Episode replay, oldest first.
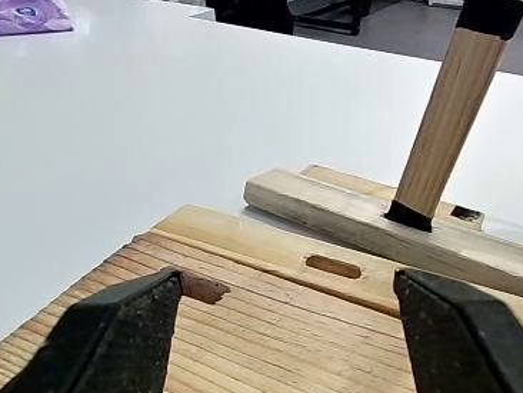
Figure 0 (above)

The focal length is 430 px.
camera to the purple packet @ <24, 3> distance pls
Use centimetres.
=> 68.5 cm.
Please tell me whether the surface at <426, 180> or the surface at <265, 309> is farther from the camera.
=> The surface at <426, 180>.
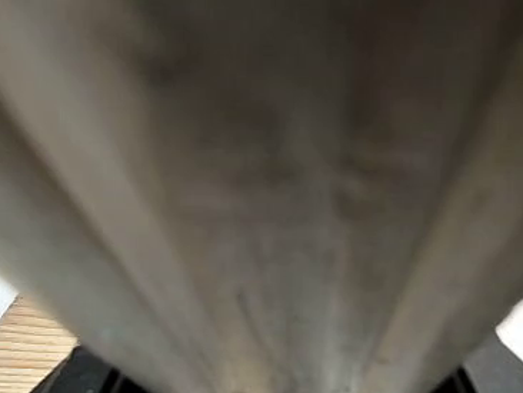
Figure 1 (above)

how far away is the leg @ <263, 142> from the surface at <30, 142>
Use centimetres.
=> 2.1 cm.
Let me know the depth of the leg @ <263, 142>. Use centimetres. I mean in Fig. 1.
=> 3.9 cm.
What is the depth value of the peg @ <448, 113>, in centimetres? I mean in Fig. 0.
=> 23.1 cm.
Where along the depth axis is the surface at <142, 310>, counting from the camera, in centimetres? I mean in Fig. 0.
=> 7.8 cm.
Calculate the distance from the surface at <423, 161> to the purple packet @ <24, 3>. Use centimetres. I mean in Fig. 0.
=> 67.2 cm.
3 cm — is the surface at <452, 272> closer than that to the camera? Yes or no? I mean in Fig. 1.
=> No.
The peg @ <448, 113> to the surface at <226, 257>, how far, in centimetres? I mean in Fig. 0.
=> 14.1 cm.
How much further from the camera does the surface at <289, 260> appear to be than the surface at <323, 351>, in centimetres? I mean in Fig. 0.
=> 5.7 cm.
